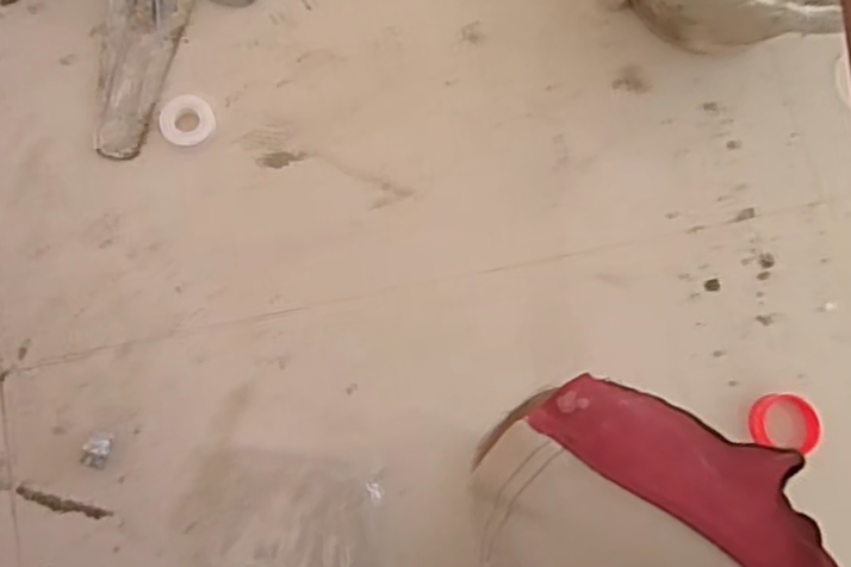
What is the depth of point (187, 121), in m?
0.71
